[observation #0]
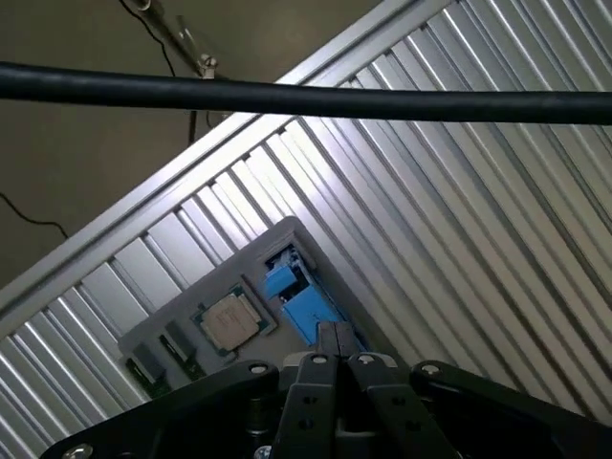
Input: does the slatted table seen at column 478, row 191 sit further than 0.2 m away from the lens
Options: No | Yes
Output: Yes
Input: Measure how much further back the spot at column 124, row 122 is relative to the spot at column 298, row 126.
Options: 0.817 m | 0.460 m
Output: 0.817 m
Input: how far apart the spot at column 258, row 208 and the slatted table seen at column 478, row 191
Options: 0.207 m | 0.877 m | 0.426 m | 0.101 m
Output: 0.207 m
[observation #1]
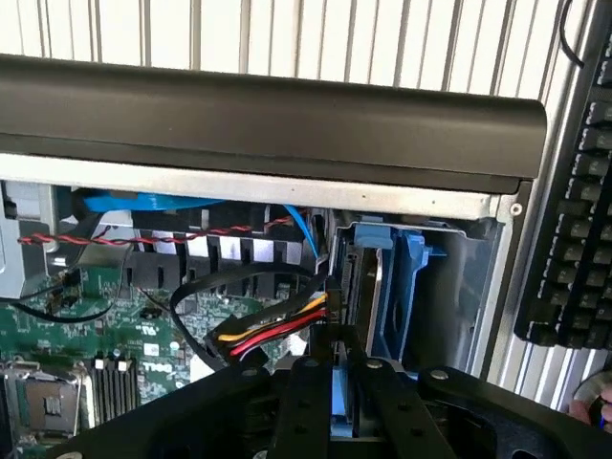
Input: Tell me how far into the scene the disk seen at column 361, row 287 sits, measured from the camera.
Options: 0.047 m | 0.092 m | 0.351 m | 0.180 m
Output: 0.180 m
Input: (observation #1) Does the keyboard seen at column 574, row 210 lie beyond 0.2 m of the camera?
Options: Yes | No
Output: Yes
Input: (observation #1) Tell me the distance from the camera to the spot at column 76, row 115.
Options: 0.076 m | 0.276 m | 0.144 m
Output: 0.144 m
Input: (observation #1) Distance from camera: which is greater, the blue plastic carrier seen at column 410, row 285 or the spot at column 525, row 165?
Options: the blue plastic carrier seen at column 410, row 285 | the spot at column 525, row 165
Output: the blue plastic carrier seen at column 410, row 285
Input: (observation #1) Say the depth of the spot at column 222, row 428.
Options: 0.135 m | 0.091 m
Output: 0.091 m
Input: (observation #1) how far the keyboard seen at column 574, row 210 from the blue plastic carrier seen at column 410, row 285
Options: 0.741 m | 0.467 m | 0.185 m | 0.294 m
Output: 0.185 m
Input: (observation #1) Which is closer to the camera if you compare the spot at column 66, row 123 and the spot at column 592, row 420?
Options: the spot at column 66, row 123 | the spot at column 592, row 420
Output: the spot at column 66, row 123
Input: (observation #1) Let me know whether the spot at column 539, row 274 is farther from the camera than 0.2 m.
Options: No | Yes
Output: Yes
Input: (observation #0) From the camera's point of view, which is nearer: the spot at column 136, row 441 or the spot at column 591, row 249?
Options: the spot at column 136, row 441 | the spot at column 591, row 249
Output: the spot at column 136, row 441
